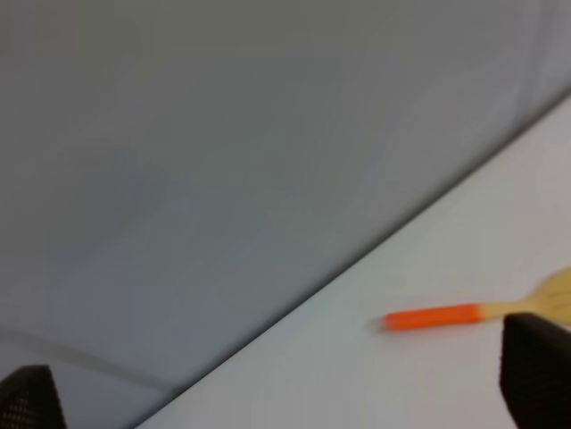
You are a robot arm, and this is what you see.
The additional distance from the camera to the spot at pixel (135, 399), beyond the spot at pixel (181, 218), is 0.100 m.
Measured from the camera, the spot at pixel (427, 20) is 0.365 m away.
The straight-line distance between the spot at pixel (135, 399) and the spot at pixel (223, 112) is 0.264 m.
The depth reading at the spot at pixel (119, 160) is 0.286 m.
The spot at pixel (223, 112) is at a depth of 0.306 m.
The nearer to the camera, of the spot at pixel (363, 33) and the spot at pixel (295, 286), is the spot at pixel (363, 33).
